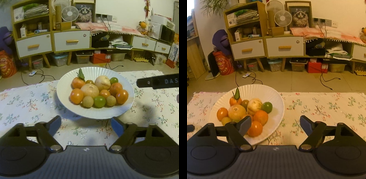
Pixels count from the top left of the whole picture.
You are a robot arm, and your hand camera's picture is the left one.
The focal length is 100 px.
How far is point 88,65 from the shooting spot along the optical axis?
1.156m

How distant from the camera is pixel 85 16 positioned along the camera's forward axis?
3.322ft

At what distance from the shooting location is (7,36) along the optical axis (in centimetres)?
68.6

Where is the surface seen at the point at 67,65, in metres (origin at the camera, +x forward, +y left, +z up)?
(1.136, 0.250, 0.282)

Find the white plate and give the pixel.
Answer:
(122, 110)

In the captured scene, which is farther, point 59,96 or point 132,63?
point 132,63

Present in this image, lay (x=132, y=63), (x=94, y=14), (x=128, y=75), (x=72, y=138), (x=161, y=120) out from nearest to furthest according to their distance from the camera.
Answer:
(x=72, y=138)
(x=161, y=120)
(x=128, y=75)
(x=94, y=14)
(x=132, y=63)

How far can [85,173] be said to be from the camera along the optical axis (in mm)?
38

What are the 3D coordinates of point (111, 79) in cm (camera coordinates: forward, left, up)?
(29.9, -6.6, 2.9)

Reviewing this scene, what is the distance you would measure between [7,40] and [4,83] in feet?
1.574

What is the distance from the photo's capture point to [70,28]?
0.886m

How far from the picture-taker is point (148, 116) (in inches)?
9.57

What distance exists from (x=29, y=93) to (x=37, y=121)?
0.430ft

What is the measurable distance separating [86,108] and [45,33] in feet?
2.983

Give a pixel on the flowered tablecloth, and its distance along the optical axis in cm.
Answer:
[20,104], 25.2 cm

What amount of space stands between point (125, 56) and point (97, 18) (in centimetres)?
67.2

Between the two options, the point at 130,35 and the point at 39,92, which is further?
the point at 130,35

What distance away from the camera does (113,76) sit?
1.085ft

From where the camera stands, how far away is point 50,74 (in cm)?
97.7
